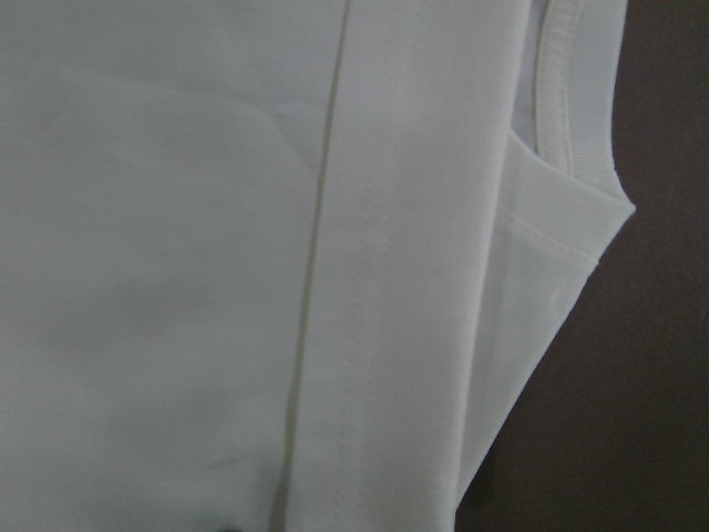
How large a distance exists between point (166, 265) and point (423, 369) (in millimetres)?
78

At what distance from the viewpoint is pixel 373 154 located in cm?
14.7

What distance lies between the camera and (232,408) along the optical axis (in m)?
0.14

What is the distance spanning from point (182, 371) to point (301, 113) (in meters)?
0.08

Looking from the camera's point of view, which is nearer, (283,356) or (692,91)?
(283,356)

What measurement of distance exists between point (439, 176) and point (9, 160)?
111 millimetres

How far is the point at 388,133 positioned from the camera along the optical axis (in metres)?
0.15

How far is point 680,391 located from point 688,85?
10.8 cm

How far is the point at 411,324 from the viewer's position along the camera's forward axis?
150 mm

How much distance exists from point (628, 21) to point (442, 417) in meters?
0.14

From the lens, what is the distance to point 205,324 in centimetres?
13.6

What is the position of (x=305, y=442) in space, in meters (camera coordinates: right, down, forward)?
(-0.014, 0.050, 0.143)

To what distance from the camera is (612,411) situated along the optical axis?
0.574 ft

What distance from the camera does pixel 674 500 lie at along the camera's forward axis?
0.18 m

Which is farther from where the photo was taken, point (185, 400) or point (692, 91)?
point (692, 91)

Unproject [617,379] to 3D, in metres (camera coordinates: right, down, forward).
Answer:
(0.089, 0.039, 0.175)

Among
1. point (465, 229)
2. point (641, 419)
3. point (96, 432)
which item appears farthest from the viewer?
point (641, 419)

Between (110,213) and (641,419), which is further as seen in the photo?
(641,419)

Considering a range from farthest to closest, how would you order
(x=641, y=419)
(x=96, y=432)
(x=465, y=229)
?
(x=641, y=419)
(x=465, y=229)
(x=96, y=432)

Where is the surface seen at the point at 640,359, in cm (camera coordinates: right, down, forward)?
(9.9, 3.3, 17.7)

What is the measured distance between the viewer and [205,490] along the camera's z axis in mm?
136

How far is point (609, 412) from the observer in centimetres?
17.5

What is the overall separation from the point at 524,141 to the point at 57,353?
14.4 centimetres
